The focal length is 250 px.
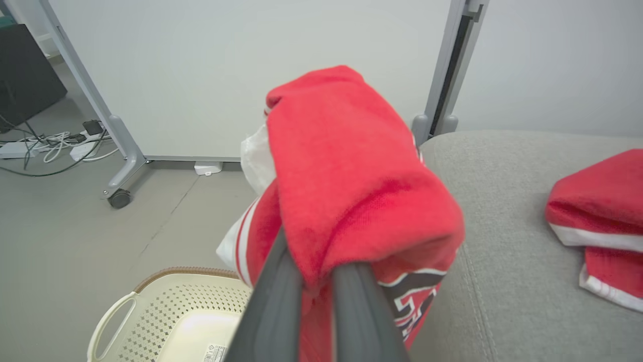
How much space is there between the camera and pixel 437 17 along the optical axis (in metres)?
0.519

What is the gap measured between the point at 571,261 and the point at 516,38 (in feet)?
1.773

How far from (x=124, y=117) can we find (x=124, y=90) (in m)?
0.103

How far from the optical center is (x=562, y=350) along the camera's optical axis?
0.170 meters

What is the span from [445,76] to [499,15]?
15.6 centimetres

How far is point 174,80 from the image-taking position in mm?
672

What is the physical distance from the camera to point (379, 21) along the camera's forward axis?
0.536m

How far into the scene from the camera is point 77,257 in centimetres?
65.8

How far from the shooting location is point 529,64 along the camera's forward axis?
55.2 centimetres

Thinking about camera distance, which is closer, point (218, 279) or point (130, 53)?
point (218, 279)

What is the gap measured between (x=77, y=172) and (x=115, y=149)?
168 mm

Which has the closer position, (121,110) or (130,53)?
(130,53)

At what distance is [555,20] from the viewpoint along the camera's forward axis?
48.7cm

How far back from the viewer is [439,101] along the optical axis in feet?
2.169

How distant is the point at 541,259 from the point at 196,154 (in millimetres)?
903

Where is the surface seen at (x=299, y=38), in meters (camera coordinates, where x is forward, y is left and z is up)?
(0.574, 0.046, 0.332)

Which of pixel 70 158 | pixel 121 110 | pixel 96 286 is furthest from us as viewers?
pixel 70 158

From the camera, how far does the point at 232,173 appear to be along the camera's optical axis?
0.898m

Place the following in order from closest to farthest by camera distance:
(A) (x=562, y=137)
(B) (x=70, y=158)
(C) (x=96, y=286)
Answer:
(A) (x=562, y=137), (C) (x=96, y=286), (B) (x=70, y=158)

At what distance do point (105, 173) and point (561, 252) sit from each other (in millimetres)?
1285

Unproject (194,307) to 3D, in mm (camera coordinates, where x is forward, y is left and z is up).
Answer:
(515, 265, -272)

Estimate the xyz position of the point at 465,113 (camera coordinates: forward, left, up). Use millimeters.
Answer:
(657, -401, 181)

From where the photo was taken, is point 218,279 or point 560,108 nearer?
point 218,279
